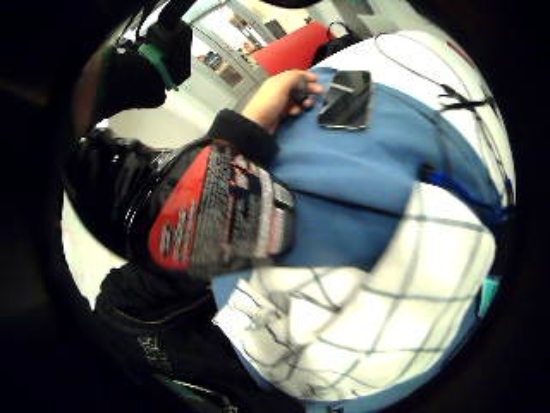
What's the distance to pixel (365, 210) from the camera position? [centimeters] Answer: 9.3
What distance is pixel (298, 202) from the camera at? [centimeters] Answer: 13.2
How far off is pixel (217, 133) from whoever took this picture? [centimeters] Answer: 13.6
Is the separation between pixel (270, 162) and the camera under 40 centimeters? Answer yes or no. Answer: Yes
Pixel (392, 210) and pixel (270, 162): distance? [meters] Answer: 0.152
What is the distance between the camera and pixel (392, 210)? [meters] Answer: 0.077
